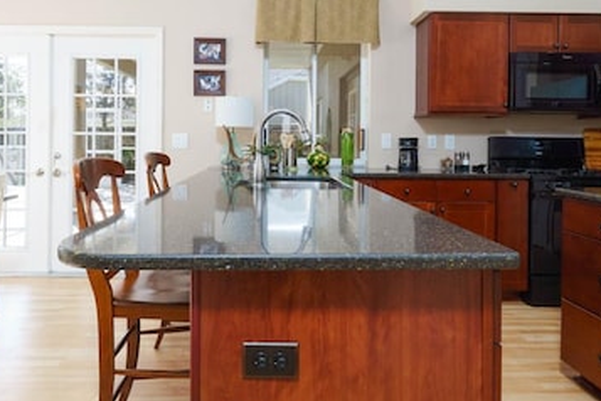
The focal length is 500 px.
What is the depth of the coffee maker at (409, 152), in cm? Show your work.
Endpoints: (408, 137), (408, 172)
Real size ≈ 26.9 cm
Size in the image = 172 - 137 = 35 px
Depth = focal length × real size / size in the image = 500 × 26.9 / 35 = 384.3 cm
